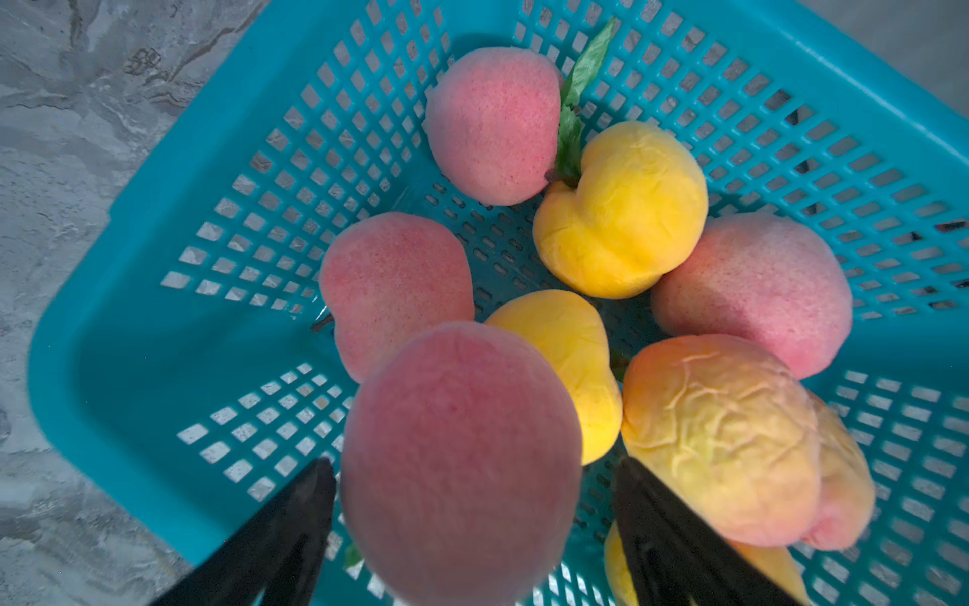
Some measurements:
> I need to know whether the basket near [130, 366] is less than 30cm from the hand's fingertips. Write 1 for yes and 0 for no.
1
